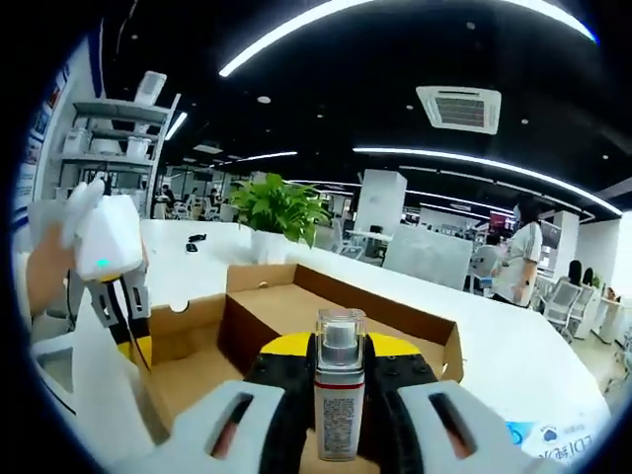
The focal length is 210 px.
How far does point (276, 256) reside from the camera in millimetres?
739

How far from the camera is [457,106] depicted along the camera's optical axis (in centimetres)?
163.3

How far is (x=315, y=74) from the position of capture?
194.6 centimetres

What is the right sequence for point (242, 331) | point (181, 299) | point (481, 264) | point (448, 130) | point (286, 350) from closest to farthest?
point (286, 350) < point (242, 331) < point (181, 299) < point (481, 264) < point (448, 130)

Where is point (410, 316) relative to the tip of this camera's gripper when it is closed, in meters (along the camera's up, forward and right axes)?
(-0.055, 0.147, 0.102)

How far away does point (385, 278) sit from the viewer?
85.3 centimetres

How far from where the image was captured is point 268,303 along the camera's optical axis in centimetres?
27.5

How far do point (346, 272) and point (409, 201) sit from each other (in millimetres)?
4429

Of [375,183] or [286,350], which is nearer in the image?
[286,350]

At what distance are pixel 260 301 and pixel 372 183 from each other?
489.1 cm

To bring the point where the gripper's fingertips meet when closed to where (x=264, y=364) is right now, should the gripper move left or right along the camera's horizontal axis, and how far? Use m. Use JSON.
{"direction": "left", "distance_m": 0.040}

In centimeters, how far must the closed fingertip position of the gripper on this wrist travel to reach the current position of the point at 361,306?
19.4

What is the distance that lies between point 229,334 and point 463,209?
5324mm

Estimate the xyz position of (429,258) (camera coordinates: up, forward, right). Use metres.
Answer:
(-0.091, 1.002, 0.503)

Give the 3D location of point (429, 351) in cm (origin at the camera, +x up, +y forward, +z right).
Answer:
(-14.5, 22.5, 12.7)

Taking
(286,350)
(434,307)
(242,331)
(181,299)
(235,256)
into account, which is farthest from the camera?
(235,256)

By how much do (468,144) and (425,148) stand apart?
2.879 ft

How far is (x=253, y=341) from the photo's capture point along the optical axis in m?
0.23

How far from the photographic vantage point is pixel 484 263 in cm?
205.7

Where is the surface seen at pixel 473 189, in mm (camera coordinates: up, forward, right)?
(1300, 4242, 3536)

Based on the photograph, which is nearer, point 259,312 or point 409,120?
point 259,312

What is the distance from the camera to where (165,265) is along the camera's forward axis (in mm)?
480

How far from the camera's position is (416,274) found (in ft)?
3.31

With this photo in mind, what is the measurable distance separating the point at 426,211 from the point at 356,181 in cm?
182.5

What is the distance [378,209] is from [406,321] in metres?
4.68

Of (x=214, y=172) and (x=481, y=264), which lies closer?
(x=481, y=264)

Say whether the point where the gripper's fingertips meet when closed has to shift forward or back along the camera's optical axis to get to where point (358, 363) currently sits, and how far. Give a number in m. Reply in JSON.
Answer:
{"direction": "back", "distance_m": 0.035}
